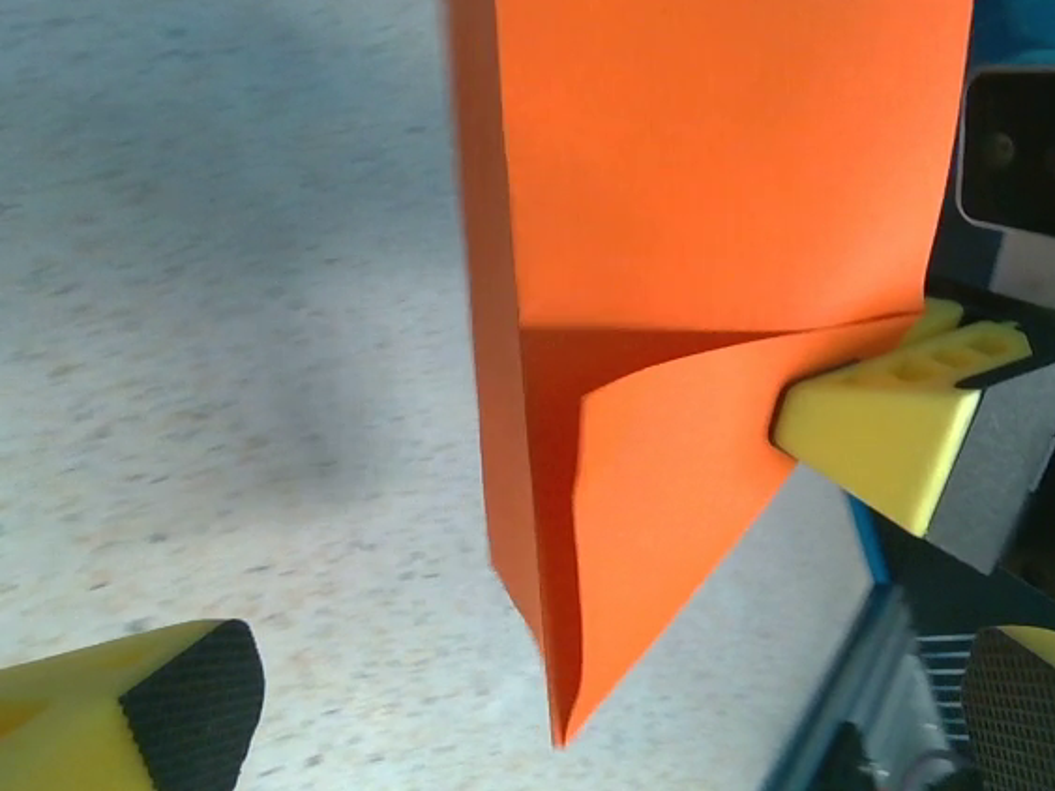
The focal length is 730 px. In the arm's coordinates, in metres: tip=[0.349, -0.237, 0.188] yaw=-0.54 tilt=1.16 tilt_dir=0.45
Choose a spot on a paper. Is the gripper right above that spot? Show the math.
Paper: pixel (713, 244)
Spot straight below the gripper: (94, 676)
Error right in the image ≈ 0.026 m
Error up in the image ≈ 0.075 m
Image right, in the arm's axes = (cos(yaw), sin(yaw)) = (cos(-0.54), sin(-0.54)) = (0.858, -0.514)
Image up, in the arm's axes = (-sin(yaw), cos(yaw)) = (0.514, 0.858)
Move = error right × image right + error up × image up = 0.026 × (0.858, -0.514) + 0.075 × (0.514, 0.858) = (0.061, 0.051) m
Target = tip + move = (0.349, -0.237) + (0.061, 0.051) = (0.410, -0.186) m
Length of the move = √(0.061² + 0.051²) = 0.080 m
Lined up (within 0.02 m)? 0.080 ≥ 0.02, so no
